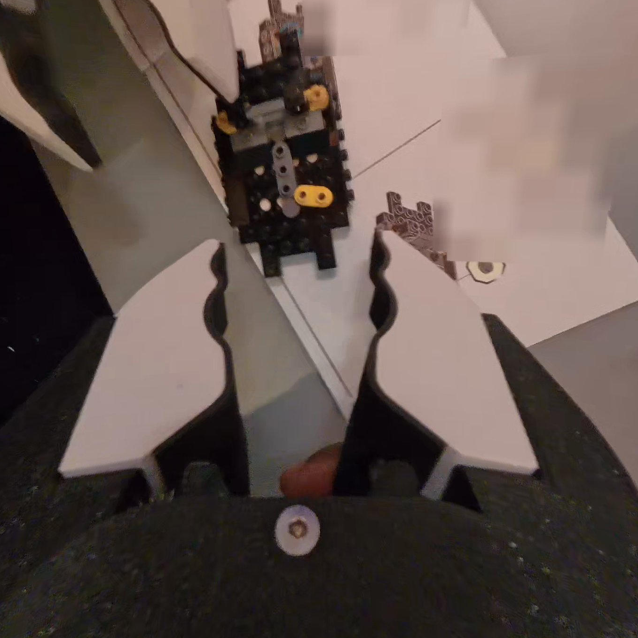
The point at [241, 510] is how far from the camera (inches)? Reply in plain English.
The depth is 2.2 in.

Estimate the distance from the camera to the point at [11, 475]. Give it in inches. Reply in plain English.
2.4 in or so.

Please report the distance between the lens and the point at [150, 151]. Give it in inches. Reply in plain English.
The point at [150, 151] sits about 6.8 in away.

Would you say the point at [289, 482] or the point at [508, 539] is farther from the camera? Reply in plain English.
My answer is the point at [289, 482].

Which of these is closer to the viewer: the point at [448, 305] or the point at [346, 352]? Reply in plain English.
The point at [448, 305] is closest.

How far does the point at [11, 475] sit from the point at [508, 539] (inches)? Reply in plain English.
About 2.9 in apart.

